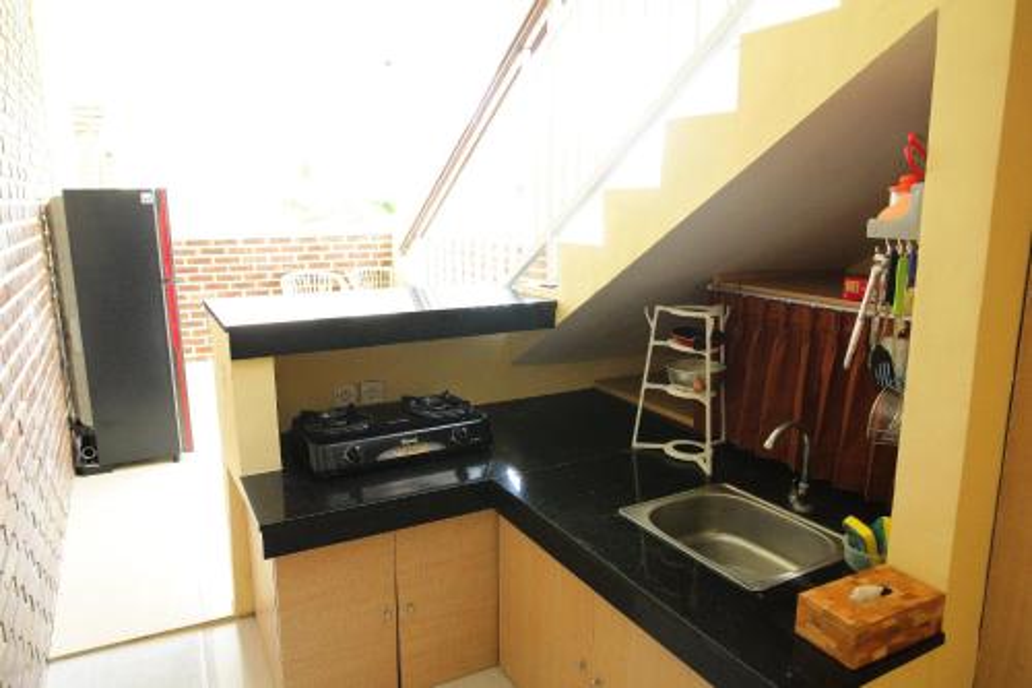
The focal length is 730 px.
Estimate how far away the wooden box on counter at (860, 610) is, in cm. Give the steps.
Edges: (805, 640), (942, 591)
Actual size ≈ 24.5 cm
Size in pixels = sqrt((942 - 805)^2 + (640 - 591)^2) = 145 px
Depth = focal length * actual size / size in pixels = 730 * 24.5 / 145 = 123.3 cm
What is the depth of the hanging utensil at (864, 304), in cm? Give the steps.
Edges: (882, 253), (848, 369)
Actual size ≈ 24.2 cm
Size in pixels = sqrt((882 - 848)^2 + (369 - 253)^2) = 121 px
Depth = focal length * actual size / size in pixels = 730 * 24.2 / 121 = 146.0 cm
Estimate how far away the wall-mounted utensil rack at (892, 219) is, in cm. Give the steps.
Edges: (866, 224), (920, 224)
Actual size ≈ 9.8 cm
Size in pixels = 920 - 866 = 54 px
Depth = focal length * actual size / size in pixels = 730 * 9.8 / 54 = 132.5 cm
